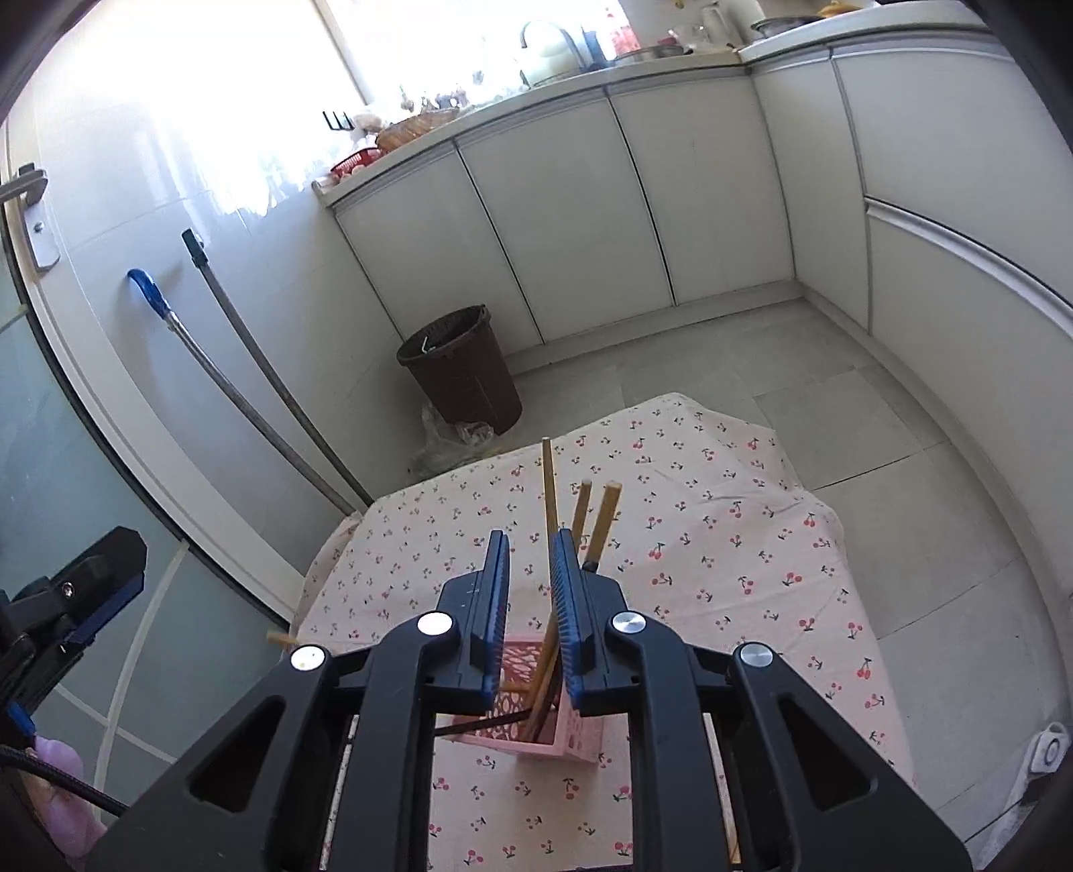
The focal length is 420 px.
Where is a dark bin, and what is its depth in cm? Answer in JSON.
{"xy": [456, 361], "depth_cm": 94.1}
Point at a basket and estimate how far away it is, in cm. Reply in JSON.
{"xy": [415, 125], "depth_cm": 87.7}
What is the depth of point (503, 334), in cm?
119.8
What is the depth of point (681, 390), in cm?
96.3
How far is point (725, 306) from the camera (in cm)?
109.2
